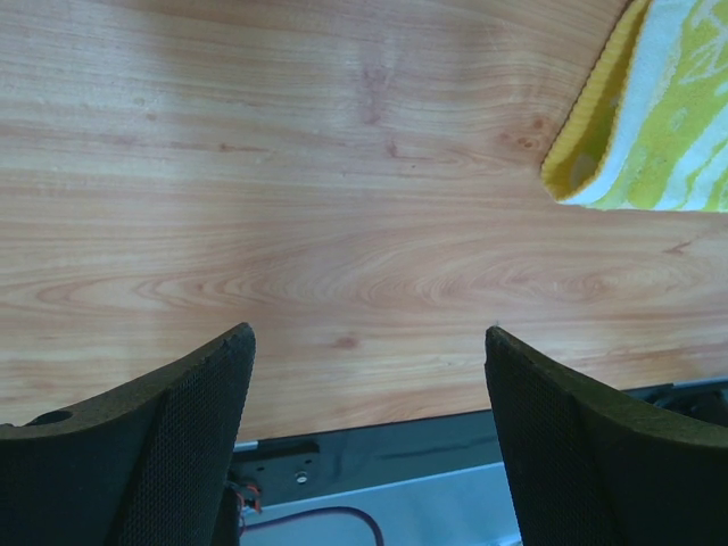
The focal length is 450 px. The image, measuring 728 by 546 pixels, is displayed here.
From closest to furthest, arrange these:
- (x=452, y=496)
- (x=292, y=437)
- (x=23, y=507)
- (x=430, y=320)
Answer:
(x=23, y=507) → (x=430, y=320) → (x=292, y=437) → (x=452, y=496)

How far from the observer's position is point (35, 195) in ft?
0.592

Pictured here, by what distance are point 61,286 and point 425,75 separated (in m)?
0.198

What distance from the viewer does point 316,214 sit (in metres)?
0.226

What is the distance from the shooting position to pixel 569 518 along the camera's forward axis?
0.279ft

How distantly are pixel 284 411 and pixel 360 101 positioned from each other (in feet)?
0.787

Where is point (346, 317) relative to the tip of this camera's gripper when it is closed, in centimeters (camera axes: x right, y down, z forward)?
(-1.5, 0.6, 13.7)

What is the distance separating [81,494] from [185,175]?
0.515ft

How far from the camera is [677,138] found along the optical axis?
0.812 ft

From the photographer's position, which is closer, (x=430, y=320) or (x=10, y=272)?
(x=10, y=272)

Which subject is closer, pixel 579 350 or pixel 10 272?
pixel 10 272

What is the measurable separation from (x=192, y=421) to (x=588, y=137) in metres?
0.230

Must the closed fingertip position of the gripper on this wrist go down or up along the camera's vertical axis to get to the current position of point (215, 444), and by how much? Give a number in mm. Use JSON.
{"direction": "down", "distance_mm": 22}

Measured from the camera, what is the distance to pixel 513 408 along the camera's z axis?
11.7 cm

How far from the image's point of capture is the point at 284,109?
186 mm

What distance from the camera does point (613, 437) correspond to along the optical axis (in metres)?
0.070

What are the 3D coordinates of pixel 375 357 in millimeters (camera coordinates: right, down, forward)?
(3, 60, 325)

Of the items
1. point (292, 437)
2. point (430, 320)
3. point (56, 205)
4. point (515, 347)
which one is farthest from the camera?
point (292, 437)

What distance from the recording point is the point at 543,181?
245mm

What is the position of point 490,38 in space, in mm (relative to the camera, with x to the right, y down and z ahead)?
(51, -102, 188)

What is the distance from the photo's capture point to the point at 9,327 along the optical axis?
22.0 centimetres

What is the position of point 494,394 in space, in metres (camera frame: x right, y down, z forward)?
(0.038, 0.036, 0.136)

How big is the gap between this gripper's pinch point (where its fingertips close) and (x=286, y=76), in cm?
10.9

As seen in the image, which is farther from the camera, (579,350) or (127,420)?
(579,350)

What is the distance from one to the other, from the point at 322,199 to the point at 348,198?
1.3 cm

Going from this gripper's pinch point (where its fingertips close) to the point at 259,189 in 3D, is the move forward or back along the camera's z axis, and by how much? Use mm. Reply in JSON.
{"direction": "forward", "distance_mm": 58}

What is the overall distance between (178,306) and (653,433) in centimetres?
23.0
